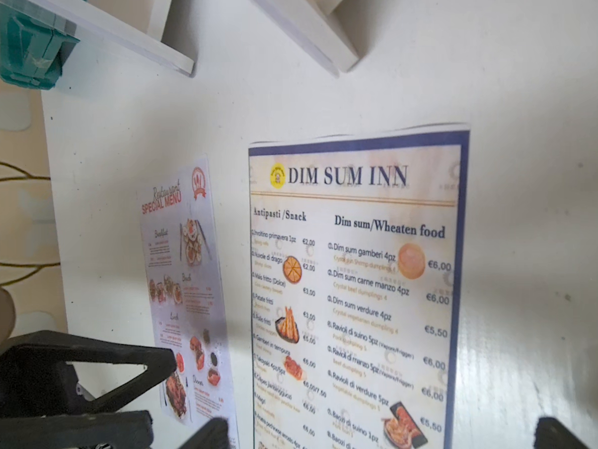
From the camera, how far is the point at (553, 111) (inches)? 3.7 inches
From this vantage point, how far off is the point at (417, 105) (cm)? 13.0 centimetres
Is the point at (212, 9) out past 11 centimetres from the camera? yes
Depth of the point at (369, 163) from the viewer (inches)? 5.9 inches
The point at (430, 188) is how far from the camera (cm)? 12.7 centimetres
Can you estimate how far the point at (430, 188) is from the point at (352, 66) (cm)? 6.6 centimetres
